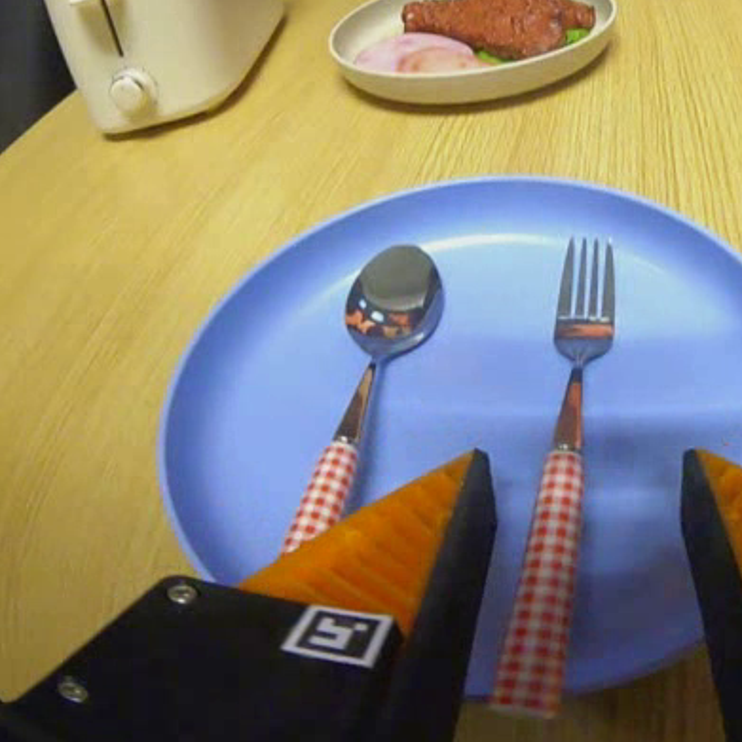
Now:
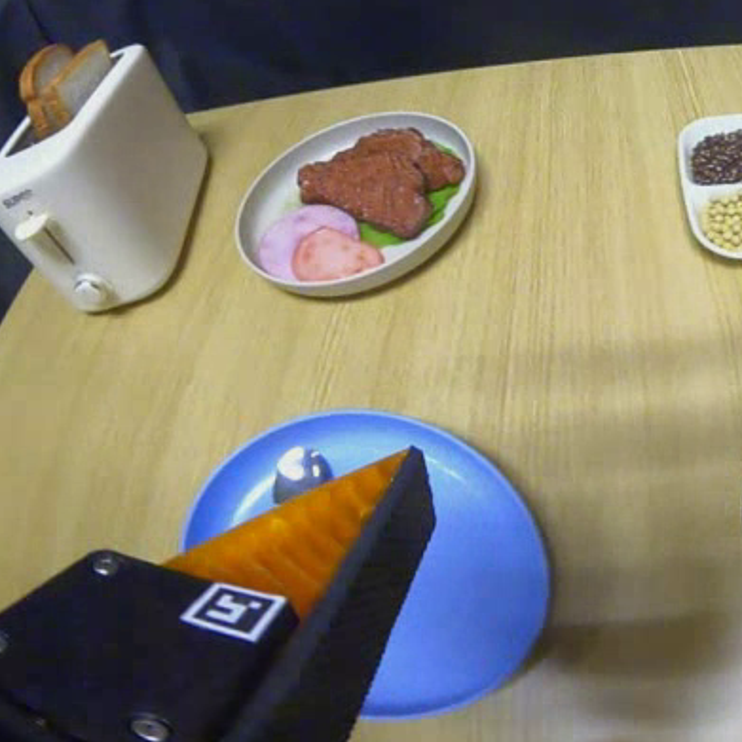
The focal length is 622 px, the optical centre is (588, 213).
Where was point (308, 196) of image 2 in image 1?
[414, 26]
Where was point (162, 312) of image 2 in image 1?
[207, 133]
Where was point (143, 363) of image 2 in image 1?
[173, 178]
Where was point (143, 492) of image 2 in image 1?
[131, 316]
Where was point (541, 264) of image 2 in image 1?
[694, 96]
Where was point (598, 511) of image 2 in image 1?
out of view
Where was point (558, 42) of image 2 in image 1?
out of view
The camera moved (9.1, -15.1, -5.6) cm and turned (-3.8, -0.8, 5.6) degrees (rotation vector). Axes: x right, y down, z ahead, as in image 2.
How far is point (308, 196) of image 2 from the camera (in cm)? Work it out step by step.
In image 1: (414, 26)
Lens distortion: too large to triangulate
Estimated depth ~ 47.1 cm
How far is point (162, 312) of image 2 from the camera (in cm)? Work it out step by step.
In image 1: (207, 133)
Lens distortion: too large to triangulate
Estimated depth ~ 41.2 cm
